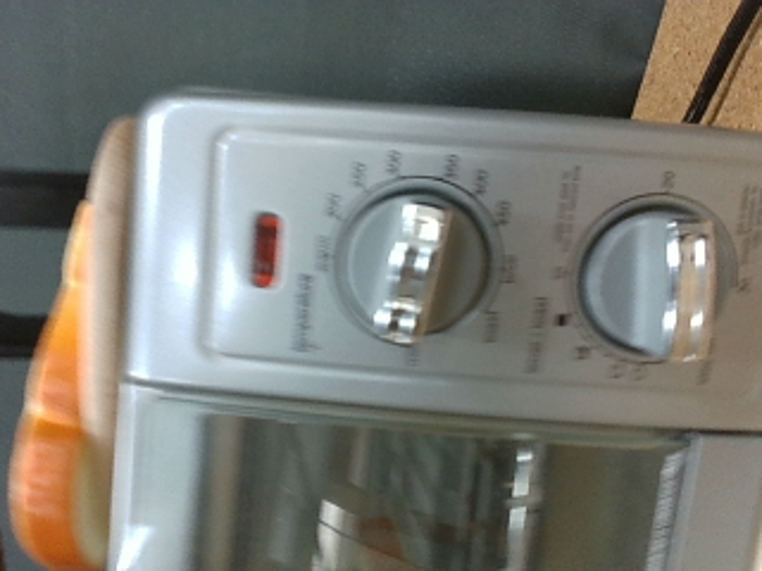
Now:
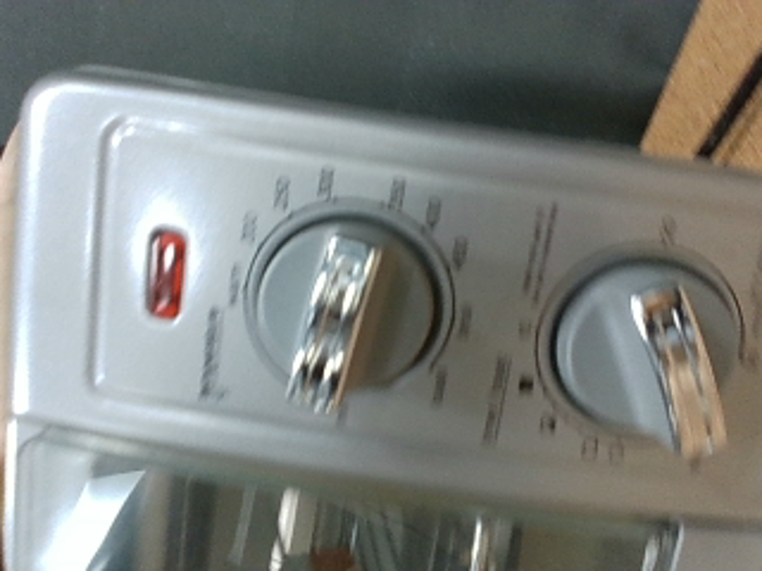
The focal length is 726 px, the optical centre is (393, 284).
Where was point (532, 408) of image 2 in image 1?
[566, 339]
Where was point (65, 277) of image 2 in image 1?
[179, 259]
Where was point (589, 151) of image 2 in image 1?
[602, 125]
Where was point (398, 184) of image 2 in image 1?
[453, 161]
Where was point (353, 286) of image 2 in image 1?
[428, 243]
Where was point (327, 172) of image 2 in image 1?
[394, 156]
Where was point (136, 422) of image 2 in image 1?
[244, 375]
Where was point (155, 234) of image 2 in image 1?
[256, 217]
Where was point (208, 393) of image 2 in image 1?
[302, 348]
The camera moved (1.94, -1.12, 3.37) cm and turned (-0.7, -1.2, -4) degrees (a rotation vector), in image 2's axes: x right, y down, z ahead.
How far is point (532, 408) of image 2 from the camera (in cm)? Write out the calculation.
In image 1: (566, 339)
Lens distortion: small
Corrected for the turn = (566, 339) rotated by (0.7, 1.2, 4) degrees = (578, 343)
Shift in y = 343 − 408 = -65 px
Pixels from centre = 343 − 284 = 59 px
Depth = (focal length × move down − pixels from centre × move ahead) / shift = (726 × (-1.12) − 59 × 3.37) / (-65) = (-813.12 − 198.83) / (-65) = -1011.95 / (-65) = 15.6 cm
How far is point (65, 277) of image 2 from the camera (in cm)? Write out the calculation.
In image 1: (179, 259)
Lens distortion: small
Corrected for the turn = (179, 259) rotated by (0.7, 1.2, 4) degrees = (198, 236)
Shift in x = 198 − 65 = 133 px
Pixels from centre = 198 − 393 = -195 px
Depth = (focal length × move right − pixels from centre × move ahead) / shift = (726 × 1.94 − (-195) × 3.37) / 133 = (1408.44 − (-657.15)) / 133 = 2065.59 / 133 = 15.5 cm
